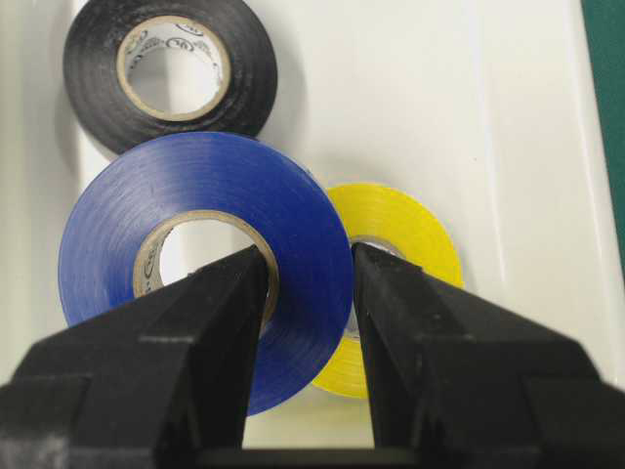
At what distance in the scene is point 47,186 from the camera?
8.54 inches

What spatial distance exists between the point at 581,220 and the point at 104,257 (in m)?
0.167

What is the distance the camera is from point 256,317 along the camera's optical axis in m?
0.147

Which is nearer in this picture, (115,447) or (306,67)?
(115,447)

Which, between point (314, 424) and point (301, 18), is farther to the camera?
point (301, 18)

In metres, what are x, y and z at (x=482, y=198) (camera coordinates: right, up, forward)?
(0.071, 0.019, 0.259)

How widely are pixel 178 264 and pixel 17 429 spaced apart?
14.8cm

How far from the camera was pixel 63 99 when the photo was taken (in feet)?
0.732

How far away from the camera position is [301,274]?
15.3 centimetres

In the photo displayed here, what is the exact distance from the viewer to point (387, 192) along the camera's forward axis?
22.8cm

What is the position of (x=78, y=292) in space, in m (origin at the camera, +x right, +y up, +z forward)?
(-0.055, -0.012, 0.152)

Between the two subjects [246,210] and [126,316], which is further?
[246,210]

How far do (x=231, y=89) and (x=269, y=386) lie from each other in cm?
10.7

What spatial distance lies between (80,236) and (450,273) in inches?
5.17

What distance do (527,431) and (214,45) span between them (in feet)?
0.585

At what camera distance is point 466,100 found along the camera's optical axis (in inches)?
10.37

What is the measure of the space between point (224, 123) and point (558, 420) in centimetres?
16.2

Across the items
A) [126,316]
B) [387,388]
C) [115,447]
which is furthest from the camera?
[387,388]

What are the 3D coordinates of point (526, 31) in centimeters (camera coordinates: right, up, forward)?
(8.8, 8.6, 25.6)

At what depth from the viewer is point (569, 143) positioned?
0.776ft

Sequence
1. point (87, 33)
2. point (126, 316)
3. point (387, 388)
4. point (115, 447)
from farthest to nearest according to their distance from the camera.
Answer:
1. point (87, 33)
2. point (387, 388)
3. point (126, 316)
4. point (115, 447)

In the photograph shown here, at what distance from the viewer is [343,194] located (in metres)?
0.223

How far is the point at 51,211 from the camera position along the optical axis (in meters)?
0.216
